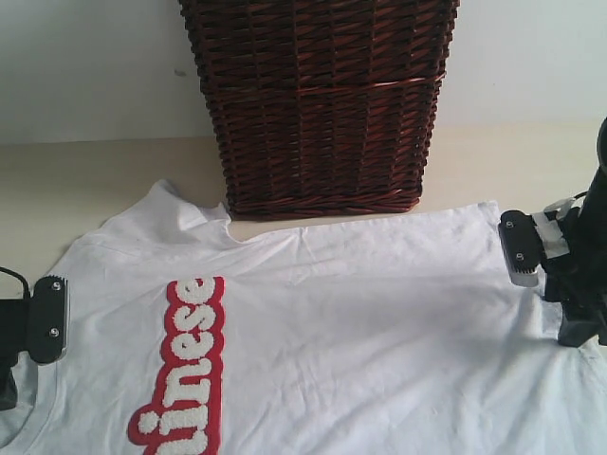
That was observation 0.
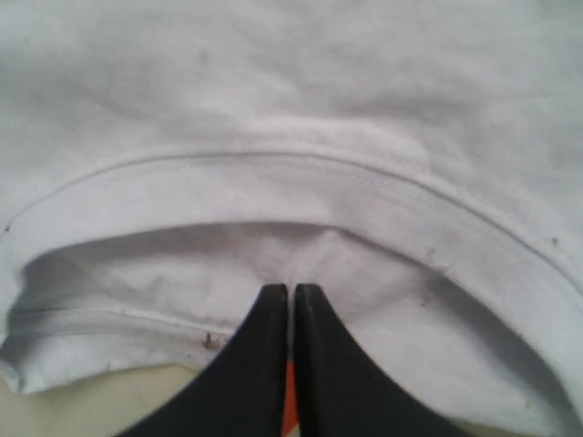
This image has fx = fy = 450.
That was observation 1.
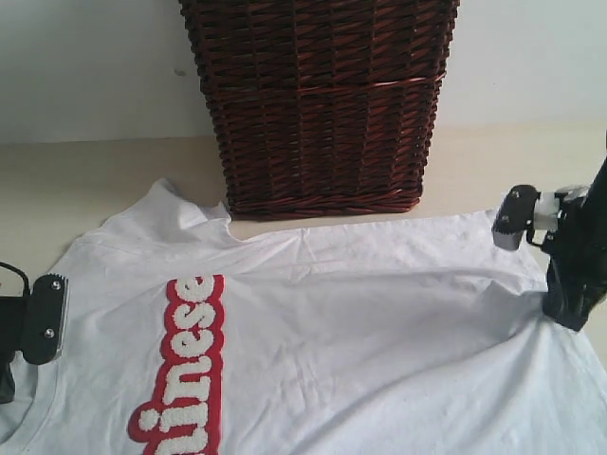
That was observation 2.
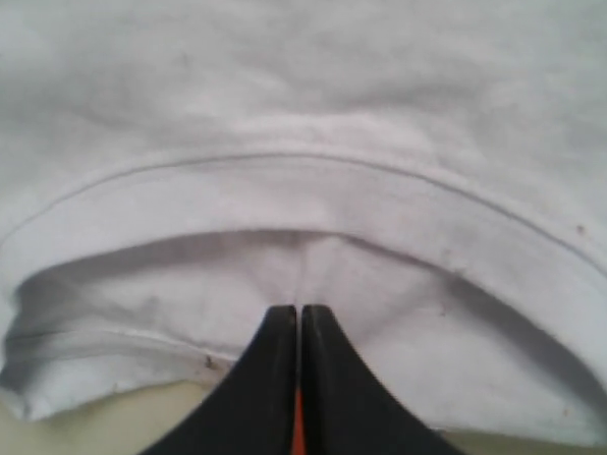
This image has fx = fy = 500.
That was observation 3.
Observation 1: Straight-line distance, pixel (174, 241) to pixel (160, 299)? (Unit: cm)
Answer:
approx 2.1 centimetres
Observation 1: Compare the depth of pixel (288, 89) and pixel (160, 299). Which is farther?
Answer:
Probably pixel (160, 299).
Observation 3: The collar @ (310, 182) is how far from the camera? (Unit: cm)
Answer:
Its depth is about 11.8 centimetres.
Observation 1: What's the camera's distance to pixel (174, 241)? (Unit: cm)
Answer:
I'd say 13.4 centimetres.
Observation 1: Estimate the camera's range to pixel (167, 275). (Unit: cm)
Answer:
Close to 13.7 centimetres.
